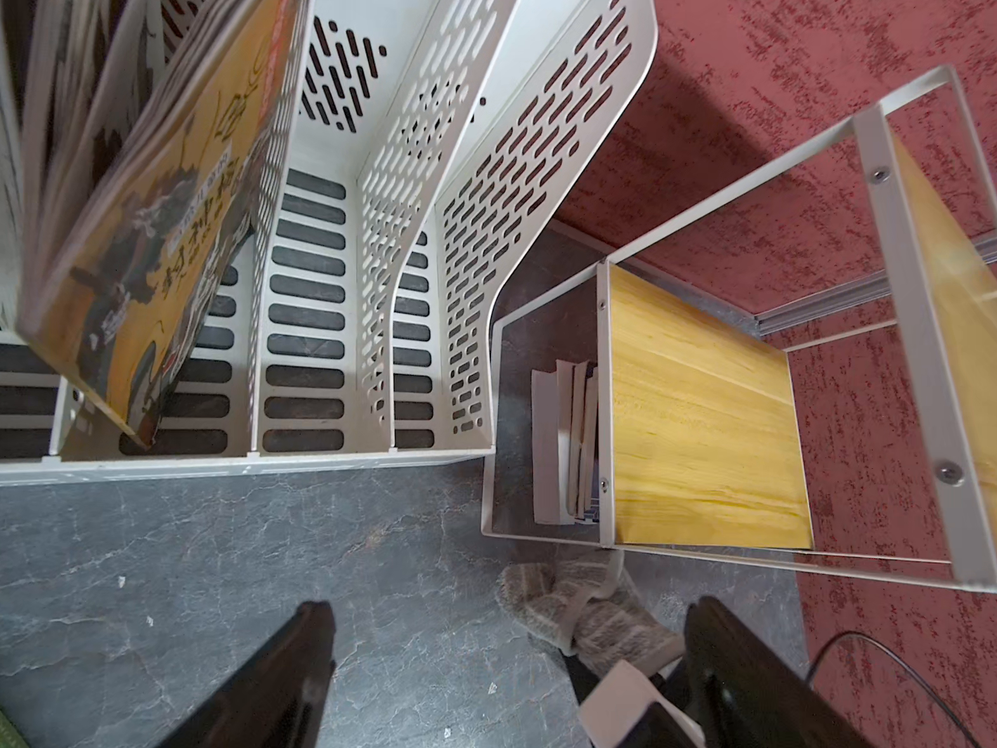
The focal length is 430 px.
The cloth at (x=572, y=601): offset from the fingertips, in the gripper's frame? right 37 mm, then down 137 mm, then forward 108 mm
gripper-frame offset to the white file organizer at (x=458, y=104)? left 28 mm, then up 108 mm, then forward 209 mm
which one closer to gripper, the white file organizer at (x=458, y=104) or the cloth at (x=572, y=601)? cloth
